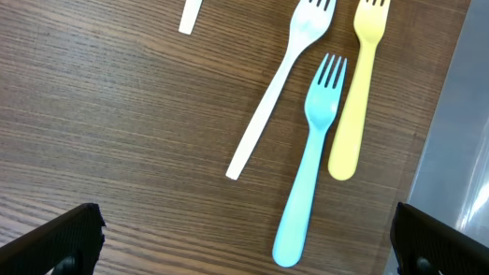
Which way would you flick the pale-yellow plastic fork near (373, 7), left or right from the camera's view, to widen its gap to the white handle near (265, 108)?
right
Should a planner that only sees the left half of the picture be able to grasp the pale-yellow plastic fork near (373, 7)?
no
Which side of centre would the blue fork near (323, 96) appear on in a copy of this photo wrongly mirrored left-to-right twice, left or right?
right
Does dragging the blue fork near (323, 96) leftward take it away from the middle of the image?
no
